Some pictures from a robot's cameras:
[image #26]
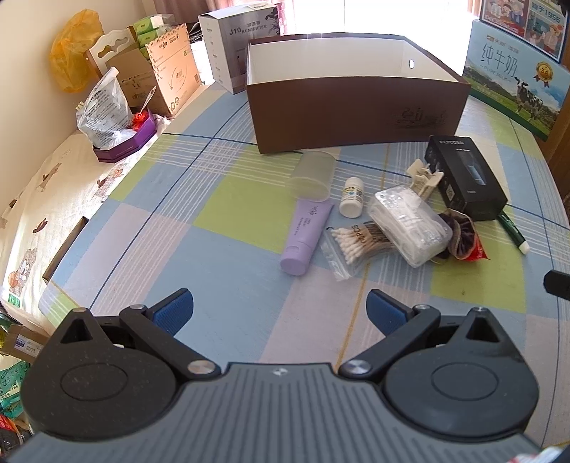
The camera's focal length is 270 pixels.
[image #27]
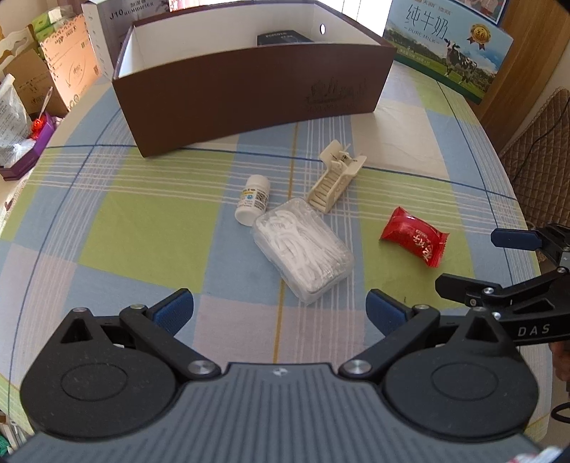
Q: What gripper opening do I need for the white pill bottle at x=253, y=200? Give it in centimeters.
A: 2.8
